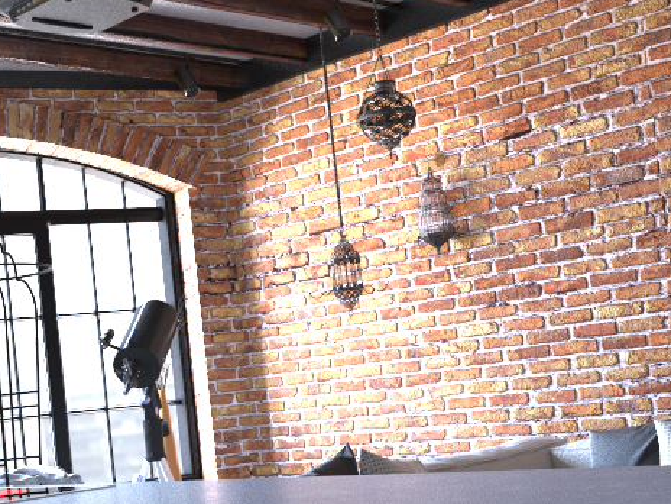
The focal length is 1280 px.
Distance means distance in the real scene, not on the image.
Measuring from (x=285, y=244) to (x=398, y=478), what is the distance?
4886 mm

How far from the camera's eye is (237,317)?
696cm

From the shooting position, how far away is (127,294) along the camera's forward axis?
4408 cm

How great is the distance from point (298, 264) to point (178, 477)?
1.29 metres

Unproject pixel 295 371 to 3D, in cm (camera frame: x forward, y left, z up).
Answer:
(668, 21, -62)

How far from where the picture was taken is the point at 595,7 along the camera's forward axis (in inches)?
215

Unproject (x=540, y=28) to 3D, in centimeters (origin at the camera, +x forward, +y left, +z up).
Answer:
(564, -88, 96)

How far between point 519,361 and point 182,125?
93.5 inches

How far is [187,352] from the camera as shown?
7009 mm

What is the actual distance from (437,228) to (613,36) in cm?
113

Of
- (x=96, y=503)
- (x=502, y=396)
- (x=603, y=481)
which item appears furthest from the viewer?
(x=502, y=396)

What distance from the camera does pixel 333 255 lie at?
6.03m

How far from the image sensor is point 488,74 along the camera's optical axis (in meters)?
5.83

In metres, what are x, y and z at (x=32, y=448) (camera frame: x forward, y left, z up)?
(42.79, 10.27, -6.63)

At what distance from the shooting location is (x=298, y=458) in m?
6.66

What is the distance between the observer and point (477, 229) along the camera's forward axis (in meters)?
5.87

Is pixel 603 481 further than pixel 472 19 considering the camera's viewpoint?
No

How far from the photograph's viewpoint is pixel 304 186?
6.63 m

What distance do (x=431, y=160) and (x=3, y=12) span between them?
261 cm

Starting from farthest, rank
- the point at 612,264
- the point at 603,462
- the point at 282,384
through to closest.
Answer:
1. the point at 282,384
2. the point at 612,264
3. the point at 603,462

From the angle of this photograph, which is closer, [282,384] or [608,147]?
[608,147]

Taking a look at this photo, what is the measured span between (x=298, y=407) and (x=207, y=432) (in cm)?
56

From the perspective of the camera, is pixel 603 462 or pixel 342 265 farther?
pixel 342 265
